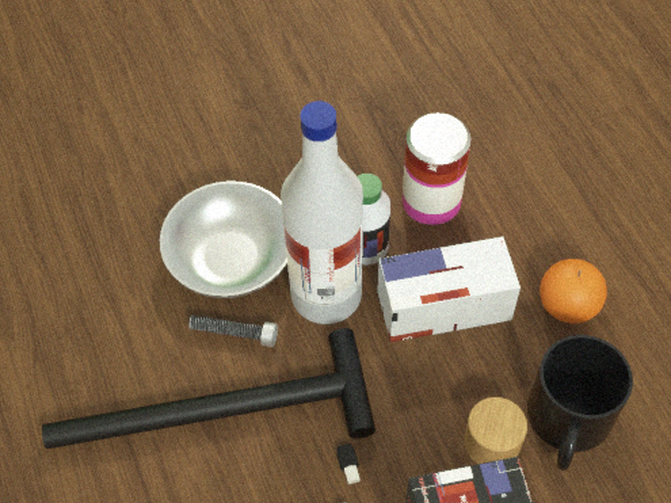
- depth reading for the bolt at (236, 328): 1.093 m.
- real distance the spot at pixel (434, 217) to the box at (448, 289): 0.130 m.
- the plug at (349, 463)–the spot at pixel (334, 384) distance: 0.079 m.
- the plug at (349, 463) z distance from camera: 1.023 m.
- the spot at pixel (411, 110) vs the spot at pixel (42, 430) nearer: The spot at pixel (42, 430).
